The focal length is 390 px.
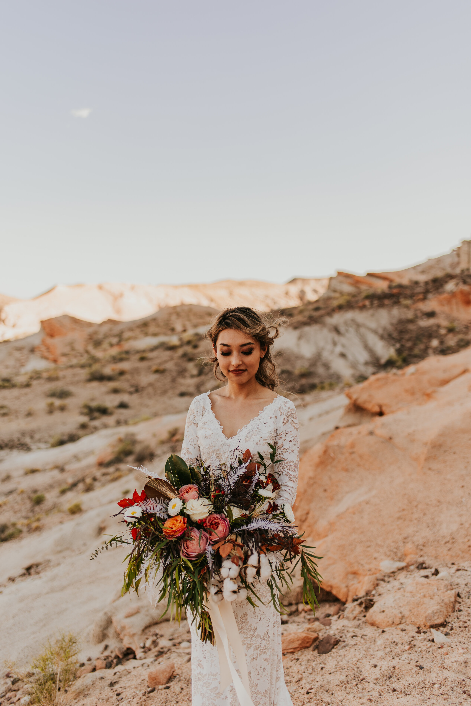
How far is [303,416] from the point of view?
10.9m

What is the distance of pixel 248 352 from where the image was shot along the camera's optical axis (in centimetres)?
230

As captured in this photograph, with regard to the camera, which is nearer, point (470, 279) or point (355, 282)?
point (470, 279)

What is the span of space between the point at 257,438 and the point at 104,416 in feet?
48.0

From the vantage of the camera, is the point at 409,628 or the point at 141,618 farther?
the point at 141,618

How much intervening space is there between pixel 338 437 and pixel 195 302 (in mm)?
67955

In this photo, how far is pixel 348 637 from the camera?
3170mm

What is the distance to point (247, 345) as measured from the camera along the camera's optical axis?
2.28 metres

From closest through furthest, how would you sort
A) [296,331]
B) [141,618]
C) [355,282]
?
[141,618] → [296,331] → [355,282]

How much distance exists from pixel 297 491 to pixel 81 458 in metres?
7.86

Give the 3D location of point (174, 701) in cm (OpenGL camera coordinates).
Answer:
(-45, -258, -292)

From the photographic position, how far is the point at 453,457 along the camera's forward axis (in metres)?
4.49

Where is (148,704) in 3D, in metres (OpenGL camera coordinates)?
(-0.65, -2.60, -2.92)

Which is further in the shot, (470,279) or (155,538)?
(470,279)

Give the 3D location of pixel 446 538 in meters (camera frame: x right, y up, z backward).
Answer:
(2.03, -1.78, -3.79)

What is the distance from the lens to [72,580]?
5555 millimetres

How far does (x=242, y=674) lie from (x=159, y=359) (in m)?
20.0

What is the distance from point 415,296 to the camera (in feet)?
77.6

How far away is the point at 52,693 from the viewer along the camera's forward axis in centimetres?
316

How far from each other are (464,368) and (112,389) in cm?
1450

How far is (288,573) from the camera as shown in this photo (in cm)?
181

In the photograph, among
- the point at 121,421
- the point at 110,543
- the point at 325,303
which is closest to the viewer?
the point at 110,543

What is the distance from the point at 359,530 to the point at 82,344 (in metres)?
33.8
